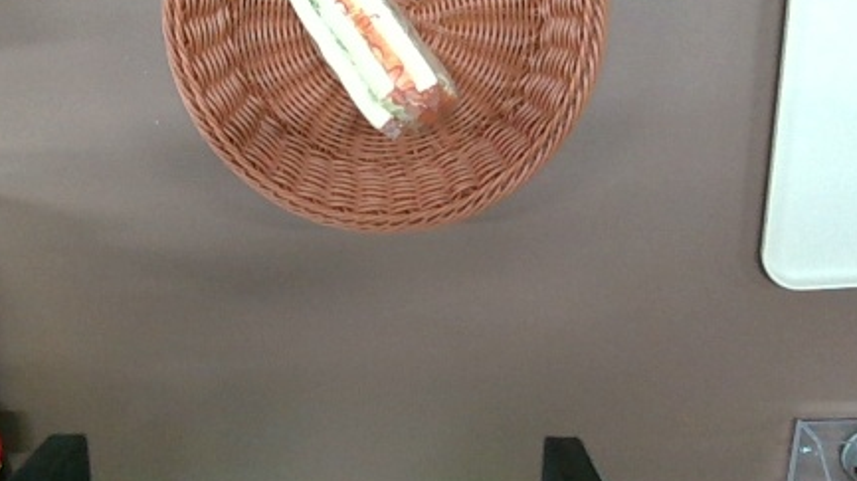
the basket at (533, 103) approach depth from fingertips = 39cm
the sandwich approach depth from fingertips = 32cm
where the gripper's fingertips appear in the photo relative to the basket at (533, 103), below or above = below
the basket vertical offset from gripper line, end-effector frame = 6cm up
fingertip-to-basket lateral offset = 12cm to the right
